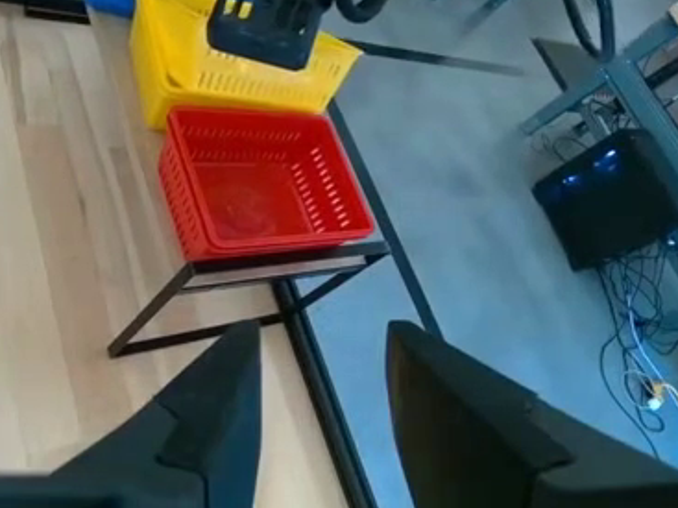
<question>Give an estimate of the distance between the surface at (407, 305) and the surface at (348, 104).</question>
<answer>Approx. 0.85m.</answer>
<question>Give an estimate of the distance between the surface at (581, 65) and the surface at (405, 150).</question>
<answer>Approx. 2.01m.</answer>
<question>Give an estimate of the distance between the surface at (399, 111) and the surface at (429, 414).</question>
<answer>Approx. 2.60m.</answer>
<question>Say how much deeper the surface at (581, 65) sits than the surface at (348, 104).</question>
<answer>Approx. 1.51m.</answer>
